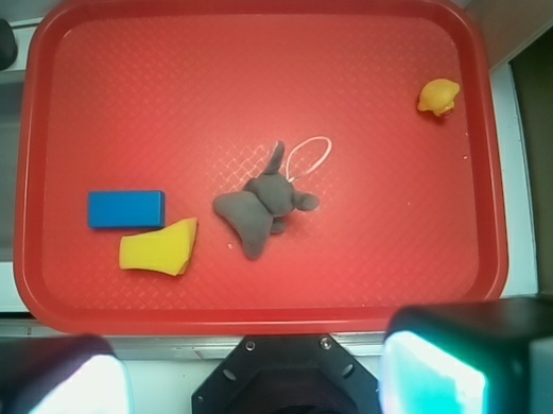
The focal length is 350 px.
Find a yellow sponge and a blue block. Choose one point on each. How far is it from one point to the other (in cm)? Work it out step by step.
Yellow sponge: pixel (157, 246), depth: about 26.0 cm
Blue block: pixel (125, 209), depth: about 27.6 cm
Gap across the image: about 4.2 cm
Depth gap = 27.6 - 26.0 = 1.6 cm
Distance = sqrt(gap across the image^2 + depth gap^2) = sqrt(4.2^2 + 1.6^2) = 4.5 cm
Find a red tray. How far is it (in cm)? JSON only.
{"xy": [256, 305], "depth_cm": 28.4}
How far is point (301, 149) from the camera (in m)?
0.297
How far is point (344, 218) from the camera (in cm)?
29.1
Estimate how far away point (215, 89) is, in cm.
30.1
